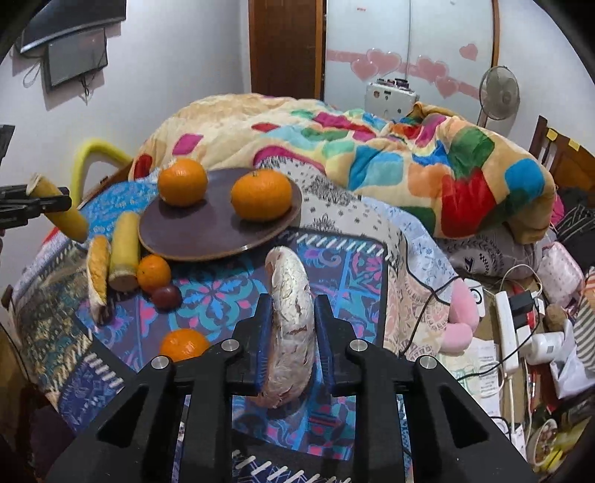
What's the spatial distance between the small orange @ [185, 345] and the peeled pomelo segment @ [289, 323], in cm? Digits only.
7.3
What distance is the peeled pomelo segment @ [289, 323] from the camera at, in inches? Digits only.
3.9
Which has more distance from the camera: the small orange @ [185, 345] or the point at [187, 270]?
point at [187, 270]
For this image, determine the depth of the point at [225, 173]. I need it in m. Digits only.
0.318
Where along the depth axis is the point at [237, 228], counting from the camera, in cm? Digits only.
23.6
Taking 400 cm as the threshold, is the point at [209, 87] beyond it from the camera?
No
